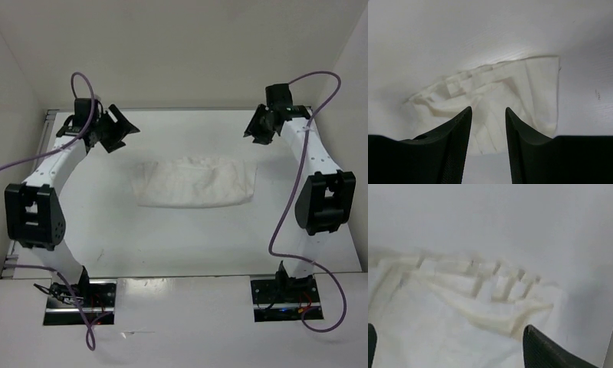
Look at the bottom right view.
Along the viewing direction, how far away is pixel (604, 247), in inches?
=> Seen from the camera, pixel (604, 247) lies at a depth of 26.3 in.
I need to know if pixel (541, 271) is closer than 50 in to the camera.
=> Yes
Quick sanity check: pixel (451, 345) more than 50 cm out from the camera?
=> No
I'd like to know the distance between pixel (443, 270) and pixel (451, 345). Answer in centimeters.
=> The direct distance between pixel (443, 270) and pixel (451, 345) works out to 9.9 cm.
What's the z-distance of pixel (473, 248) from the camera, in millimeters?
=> From the viewpoint of this photo, pixel (473, 248) is 391 mm away.
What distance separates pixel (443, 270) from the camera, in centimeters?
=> From the viewpoint of this photo, pixel (443, 270) is 36.0 cm away.
